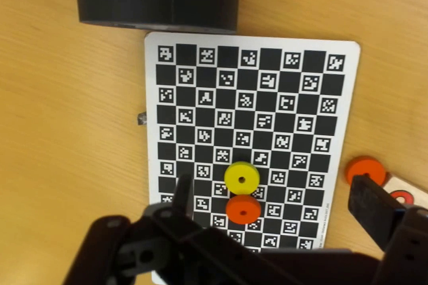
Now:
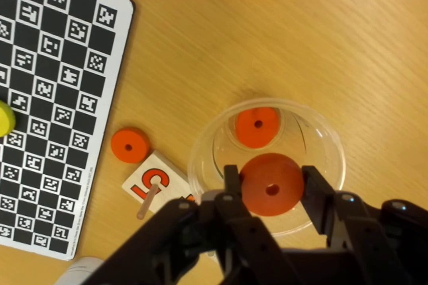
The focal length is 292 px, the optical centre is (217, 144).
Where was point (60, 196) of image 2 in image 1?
[299, 237]
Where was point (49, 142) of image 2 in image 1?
[287, 189]
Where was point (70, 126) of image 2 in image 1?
[306, 169]
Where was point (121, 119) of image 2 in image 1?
[351, 151]
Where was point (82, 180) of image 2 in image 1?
[319, 217]
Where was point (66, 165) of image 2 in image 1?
[304, 206]
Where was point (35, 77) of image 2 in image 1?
[274, 133]
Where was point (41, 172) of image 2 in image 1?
[281, 218]
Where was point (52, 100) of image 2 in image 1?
[289, 150]
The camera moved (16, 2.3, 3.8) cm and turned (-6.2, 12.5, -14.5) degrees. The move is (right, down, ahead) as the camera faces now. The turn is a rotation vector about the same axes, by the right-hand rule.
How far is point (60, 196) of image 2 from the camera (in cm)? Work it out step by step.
Match in image 1: (299, 237)
Lens distortion: small
With the camera's turn undone = (299, 237) rotated by (6.2, -12.5, 14.5) degrees = (212, 210)
Disparity in x = 212 - 60 = 152 px
Pixels from centre = 212 - 217 = -5 px
Depth = (focal length · move right - pixels from centre · move ahead) / disparity = (292 · 16 - (-5) · 3.8) / 152 = (4672 - (-19)) / 152 = 4691 / 152 = 30.9 cm
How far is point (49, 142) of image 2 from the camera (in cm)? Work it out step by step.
Match in image 1: (287, 189)
Lens distortion: small
With the camera's turn undone = (287, 189) rotated by (6.2, -12.5, 14.5) degrees = (213, 164)
Disparity in x = 213 - 49 = 164 px
Pixels from centre = 213 - 217 = -4 px
Depth = (focal length · move right - pixels from centre · move ahead) / disparity = (292 · 16 - (-4) · 3.8) / 164 = (4672 - (-15.2)) / 164 = 4687.2 / 164 = 28.6 cm
